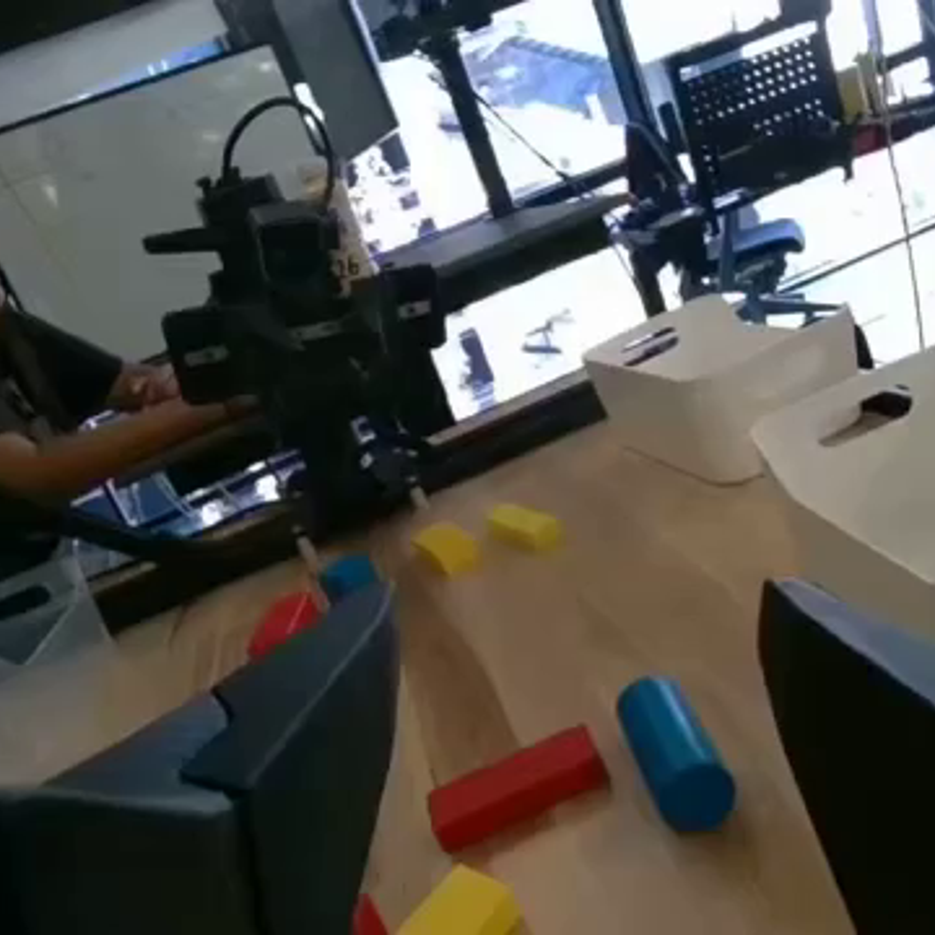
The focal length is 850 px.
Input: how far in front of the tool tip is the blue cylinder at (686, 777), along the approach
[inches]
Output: roughly 6.1 inches
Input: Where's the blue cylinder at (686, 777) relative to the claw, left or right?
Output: right
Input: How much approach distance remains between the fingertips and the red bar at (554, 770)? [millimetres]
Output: roughly 192 millimetres
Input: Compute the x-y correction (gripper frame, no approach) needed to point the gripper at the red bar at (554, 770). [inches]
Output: right 0.3 inches, then down 7.4 inches
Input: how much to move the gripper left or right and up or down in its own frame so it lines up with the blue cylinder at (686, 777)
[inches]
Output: right 2.1 inches, then down 6.3 inches
